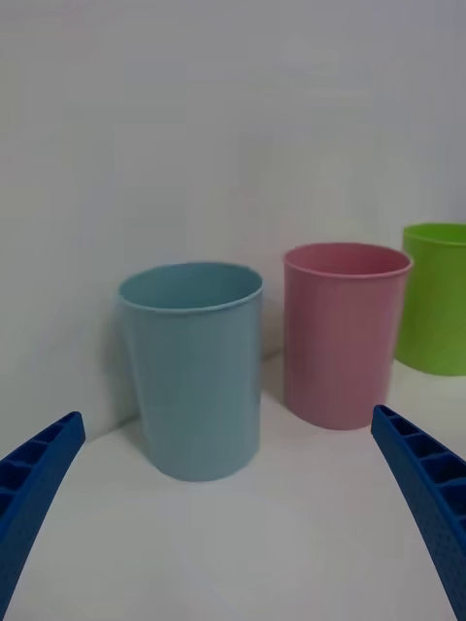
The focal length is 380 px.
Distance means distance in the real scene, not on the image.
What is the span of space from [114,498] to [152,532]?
67 millimetres

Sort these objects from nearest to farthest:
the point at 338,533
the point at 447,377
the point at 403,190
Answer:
the point at 338,533, the point at 447,377, the point at 403,190

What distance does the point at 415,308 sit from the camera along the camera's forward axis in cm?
62.4

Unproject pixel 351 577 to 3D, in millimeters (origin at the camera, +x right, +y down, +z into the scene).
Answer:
(108, 238, 339)

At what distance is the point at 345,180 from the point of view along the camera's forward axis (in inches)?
26.63

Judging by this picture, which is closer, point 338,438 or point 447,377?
point 338,438

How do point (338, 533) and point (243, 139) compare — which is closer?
point (338, 533)

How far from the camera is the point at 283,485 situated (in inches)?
17.25

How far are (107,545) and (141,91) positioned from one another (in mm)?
489

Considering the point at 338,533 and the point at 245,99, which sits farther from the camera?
the point at 245,99

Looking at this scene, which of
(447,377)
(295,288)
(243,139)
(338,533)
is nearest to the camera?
(338,533)

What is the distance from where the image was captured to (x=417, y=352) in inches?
25.13

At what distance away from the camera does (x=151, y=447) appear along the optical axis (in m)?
0.459

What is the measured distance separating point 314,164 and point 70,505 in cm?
59.0

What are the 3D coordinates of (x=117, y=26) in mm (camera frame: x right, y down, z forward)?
(-120, -302, 399)

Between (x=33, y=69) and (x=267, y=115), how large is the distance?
0.301 m

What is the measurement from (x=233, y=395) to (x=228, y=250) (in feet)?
0.793

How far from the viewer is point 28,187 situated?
394 mm

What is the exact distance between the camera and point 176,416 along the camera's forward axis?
411mm

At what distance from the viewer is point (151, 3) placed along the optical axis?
41.1cm

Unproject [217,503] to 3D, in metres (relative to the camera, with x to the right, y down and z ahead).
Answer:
(-0.015, 0.211, 0.419)

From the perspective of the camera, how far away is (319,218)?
0.667 m

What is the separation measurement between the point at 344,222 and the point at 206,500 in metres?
0.530
